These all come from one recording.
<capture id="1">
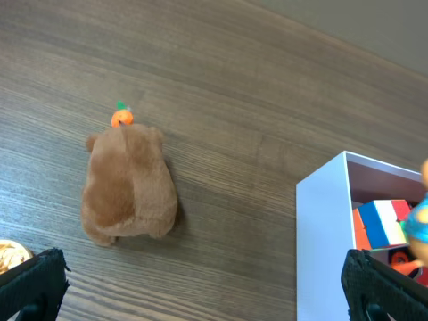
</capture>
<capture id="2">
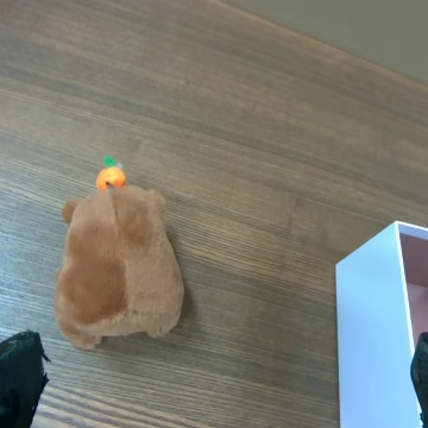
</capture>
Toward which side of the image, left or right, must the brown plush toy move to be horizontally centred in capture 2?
Right.
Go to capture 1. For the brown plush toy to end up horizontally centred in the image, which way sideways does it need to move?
Right.
